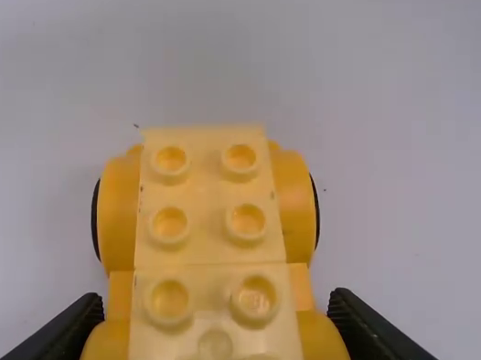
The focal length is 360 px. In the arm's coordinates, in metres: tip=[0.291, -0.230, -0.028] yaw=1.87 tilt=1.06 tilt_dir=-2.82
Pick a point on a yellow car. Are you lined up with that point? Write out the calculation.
Yellow car: pixel (208, 225)
Going straight down, the gripper lands at: (216, 312)
Gap right in the image: about 0.000 m
Gap up in the image: about 0.010 m
Image right, in the arm's axes = (cos(yaw), sin(yaw)) = (cos(1.87), sin(1.87)) = (-0.295, 0.956)
Image up, in the arm's axes = (-sin(yaw), cos(yaw)) = (-0.956, -0.295)
Move = gap right * image right + gap up * image up = 0.000 * (-0.295, 0.956) + 0.010 * (-0.956, -0.295) = (-0.010, -0.003) m
New position = tip + move = (0.291, -0.230) + (-0.010, -0.003) = (0.281, -0.233) m
Distance to move = sqrt((-0.010)^2 + (-0.003)^2) = 0.010 m
Lined up (within 0.02 m)? 0.010 < 0.02, so yes
